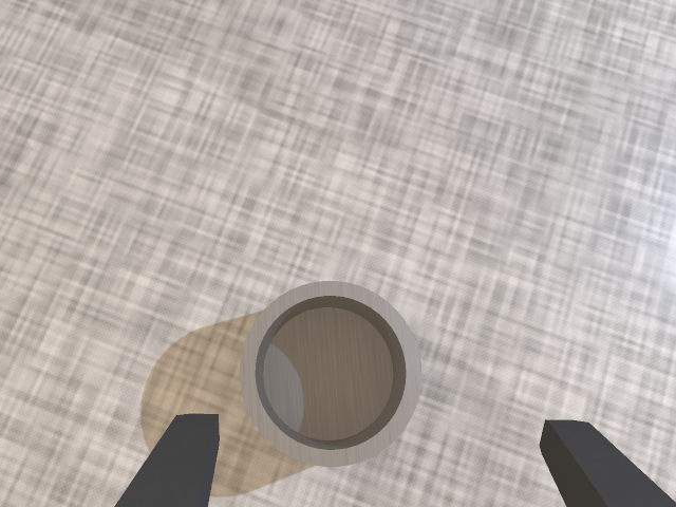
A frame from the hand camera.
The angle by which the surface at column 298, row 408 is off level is 0°.
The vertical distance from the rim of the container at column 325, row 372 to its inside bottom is 1.8 centimeters.
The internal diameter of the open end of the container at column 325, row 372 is 3.4 centimeters.
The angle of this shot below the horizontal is 77°.
